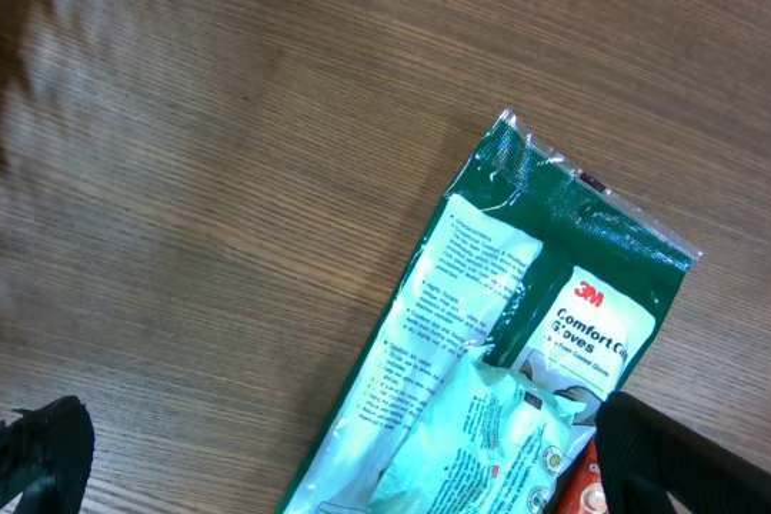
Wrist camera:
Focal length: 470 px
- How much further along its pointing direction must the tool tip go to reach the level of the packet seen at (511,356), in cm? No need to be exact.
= 12
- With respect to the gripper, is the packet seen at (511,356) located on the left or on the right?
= right
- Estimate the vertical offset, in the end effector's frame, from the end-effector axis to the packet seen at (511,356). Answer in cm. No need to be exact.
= 7 down
